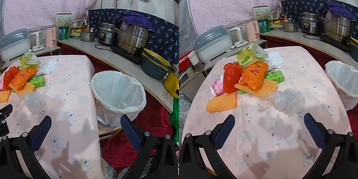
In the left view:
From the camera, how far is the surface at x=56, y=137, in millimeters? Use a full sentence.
From where the picture was taken, the surface at x=56, y=137 is about 185 mm away.
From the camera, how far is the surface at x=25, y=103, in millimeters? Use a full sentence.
From where the picture was taken, the surface at x=25, y=103 is about 221 mm away.
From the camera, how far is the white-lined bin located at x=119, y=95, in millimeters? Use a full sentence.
From where the picture was taken, the white-lined bin located at x=119, y=95 is about 482 mm away.
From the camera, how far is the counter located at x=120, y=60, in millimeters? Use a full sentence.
From where the picture was taken, the counter located at x=120, y=60 is about 542 mm away.
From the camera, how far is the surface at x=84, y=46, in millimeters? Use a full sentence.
From where the picture was taken, the surface at x=84, y=46 is about 686 mm away.
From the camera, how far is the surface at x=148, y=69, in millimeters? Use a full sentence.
From where the picture was taken, the surface at x=148, y=69 is about 439 mm away.
